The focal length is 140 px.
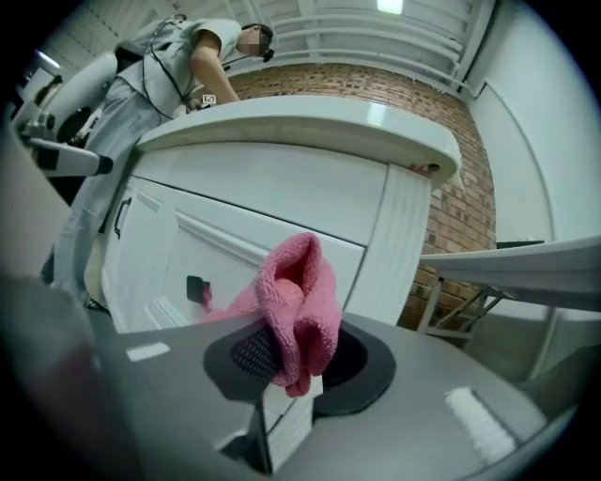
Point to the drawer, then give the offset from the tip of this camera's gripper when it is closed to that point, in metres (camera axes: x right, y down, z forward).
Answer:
(225, 253), offset (-0.078, -0.036, 0.040)

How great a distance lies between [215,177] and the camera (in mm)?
167

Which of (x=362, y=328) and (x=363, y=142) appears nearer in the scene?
(x=362, y=328)

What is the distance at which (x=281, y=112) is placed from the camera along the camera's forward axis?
0.11 m

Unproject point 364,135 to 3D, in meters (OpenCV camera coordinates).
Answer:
(0.055, -0.089, 0.102)

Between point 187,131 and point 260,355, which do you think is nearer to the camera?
point 260,355

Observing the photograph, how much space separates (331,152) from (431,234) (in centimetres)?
67.8

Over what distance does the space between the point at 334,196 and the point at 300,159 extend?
60 mm

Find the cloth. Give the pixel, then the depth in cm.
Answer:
(295,306), 8.2 cm

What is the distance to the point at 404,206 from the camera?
115 mm

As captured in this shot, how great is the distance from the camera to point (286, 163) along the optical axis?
0.15 m

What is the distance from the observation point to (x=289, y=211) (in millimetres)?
136

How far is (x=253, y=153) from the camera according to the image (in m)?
0.16

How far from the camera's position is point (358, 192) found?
126 millimetres

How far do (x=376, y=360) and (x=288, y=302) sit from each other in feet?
0.18

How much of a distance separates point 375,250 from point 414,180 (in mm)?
86

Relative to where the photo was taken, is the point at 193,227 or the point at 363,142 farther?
the point at 193,227

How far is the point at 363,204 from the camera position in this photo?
0.12m

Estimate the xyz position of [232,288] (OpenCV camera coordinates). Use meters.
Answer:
(-0.075, 0.054, 0.139)
